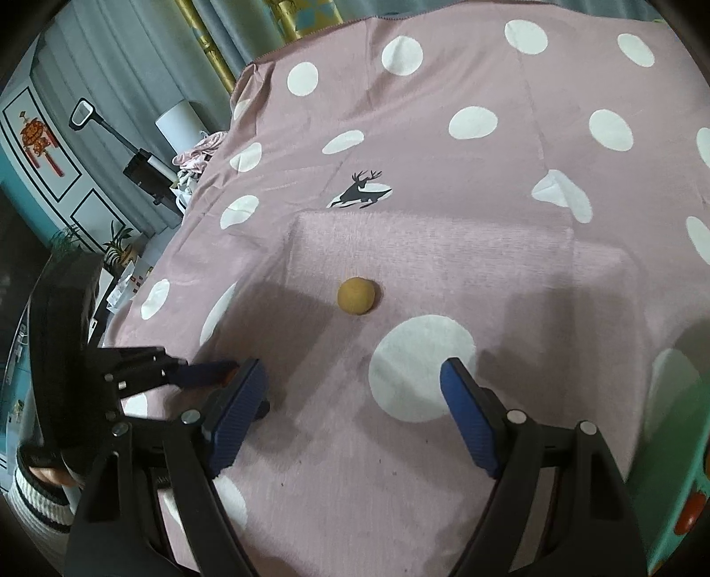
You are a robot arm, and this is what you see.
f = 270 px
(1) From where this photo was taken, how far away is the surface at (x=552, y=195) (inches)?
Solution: Close to 6.4 inches.
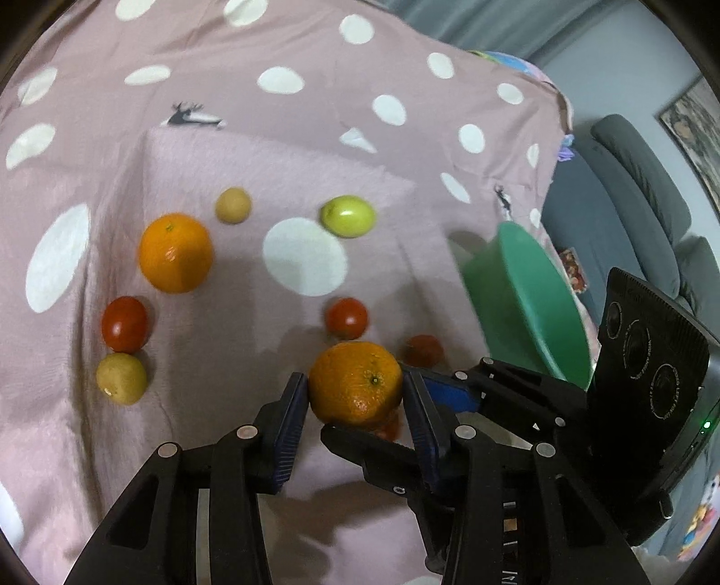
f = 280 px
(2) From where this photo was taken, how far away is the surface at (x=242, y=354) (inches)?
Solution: Close to 5.9 inches.
